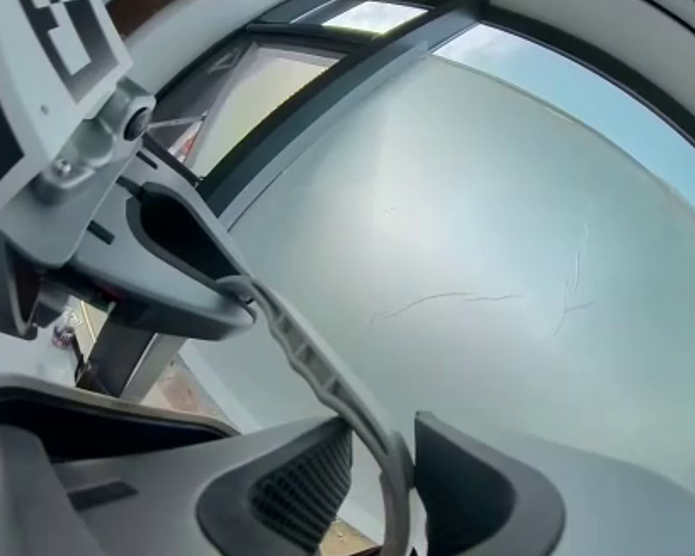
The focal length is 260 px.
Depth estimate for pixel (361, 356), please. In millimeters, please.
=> 504 millimeters.
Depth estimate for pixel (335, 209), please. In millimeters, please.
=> 624 millimeters.
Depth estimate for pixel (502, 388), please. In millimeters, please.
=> 414 millimeters.
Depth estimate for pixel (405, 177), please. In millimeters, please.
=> 607 millimeters.
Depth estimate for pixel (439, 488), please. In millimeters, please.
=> 68 millimeters.
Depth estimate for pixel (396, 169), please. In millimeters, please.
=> 620 millimeters.
